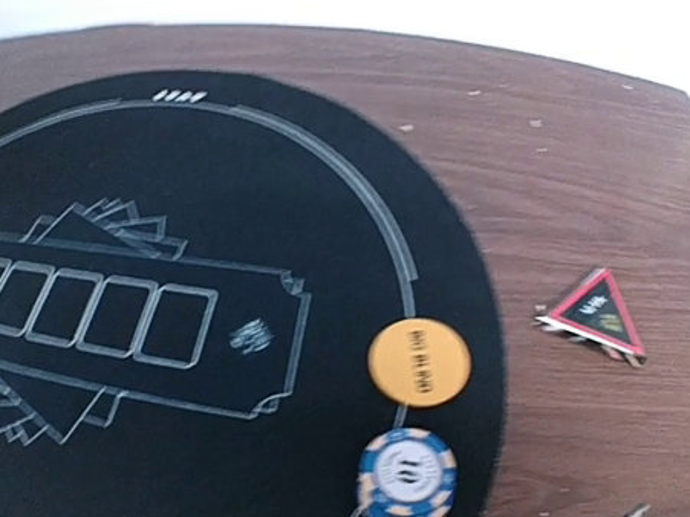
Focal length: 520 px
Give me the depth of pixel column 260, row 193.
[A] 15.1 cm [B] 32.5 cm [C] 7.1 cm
[B]
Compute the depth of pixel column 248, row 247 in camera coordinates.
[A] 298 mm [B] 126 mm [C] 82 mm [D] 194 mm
[A]
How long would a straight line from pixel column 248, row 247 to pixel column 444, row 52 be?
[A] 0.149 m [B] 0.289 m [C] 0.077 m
[B]
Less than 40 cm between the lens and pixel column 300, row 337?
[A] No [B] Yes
[B]
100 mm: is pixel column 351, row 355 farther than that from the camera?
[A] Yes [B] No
[A]
